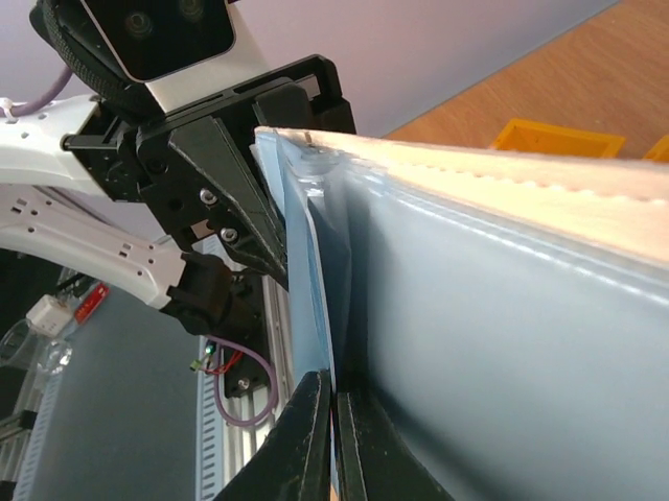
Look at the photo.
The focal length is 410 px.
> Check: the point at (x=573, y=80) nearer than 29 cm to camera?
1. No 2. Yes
1. No
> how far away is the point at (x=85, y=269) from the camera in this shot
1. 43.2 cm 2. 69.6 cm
1. 43.2 cm
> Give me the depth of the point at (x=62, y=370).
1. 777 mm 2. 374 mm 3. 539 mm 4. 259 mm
1. 777 mm
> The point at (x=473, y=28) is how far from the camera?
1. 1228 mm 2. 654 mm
2. 654 mm
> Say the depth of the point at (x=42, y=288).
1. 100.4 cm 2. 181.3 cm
1. 100.4 cm
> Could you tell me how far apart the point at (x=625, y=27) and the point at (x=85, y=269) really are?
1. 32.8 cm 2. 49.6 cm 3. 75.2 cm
3. 75.2 cm
